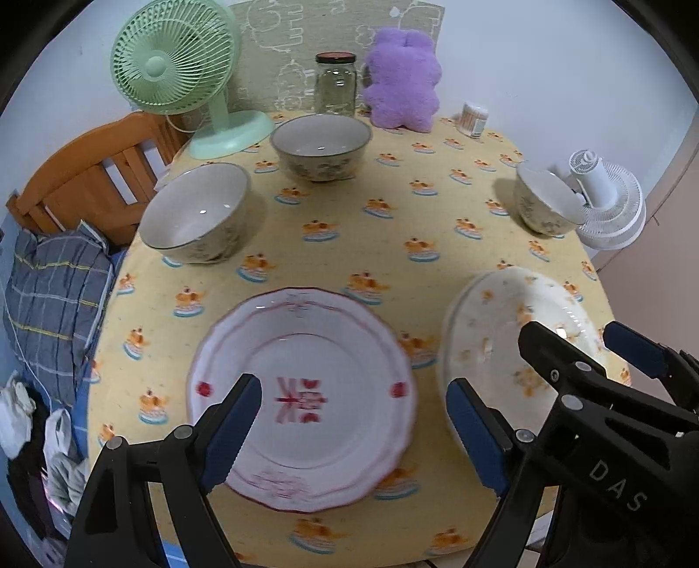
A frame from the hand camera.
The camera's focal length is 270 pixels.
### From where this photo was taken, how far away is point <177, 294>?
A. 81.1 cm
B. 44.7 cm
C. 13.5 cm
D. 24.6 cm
D

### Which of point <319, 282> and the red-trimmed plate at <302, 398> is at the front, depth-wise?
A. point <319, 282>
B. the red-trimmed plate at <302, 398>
B

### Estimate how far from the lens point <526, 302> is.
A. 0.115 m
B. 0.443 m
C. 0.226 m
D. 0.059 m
C

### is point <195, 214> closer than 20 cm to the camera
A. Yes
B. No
B

